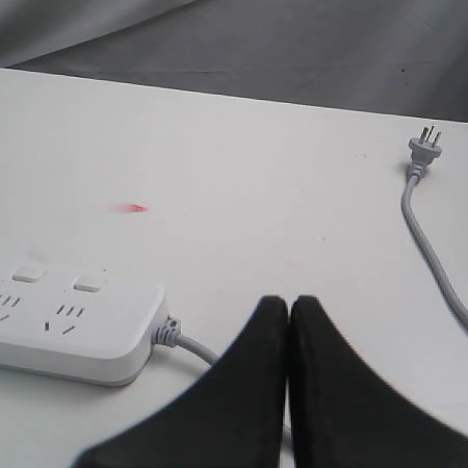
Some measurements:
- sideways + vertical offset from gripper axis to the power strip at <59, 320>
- 12.9 centimeters to the left and 8.8 centimeters down
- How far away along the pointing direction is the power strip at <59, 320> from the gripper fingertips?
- 16.1 centimeters
